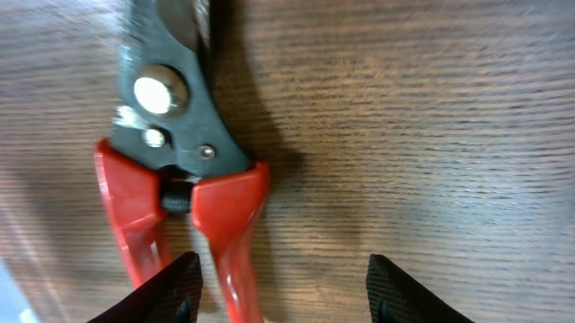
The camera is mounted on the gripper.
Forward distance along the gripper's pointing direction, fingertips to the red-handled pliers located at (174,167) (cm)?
0.7 centimetres
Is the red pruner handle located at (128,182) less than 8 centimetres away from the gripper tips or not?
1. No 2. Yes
2
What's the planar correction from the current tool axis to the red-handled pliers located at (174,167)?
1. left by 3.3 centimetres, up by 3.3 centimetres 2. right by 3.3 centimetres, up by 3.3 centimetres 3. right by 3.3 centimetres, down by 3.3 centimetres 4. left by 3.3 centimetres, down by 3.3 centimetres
1
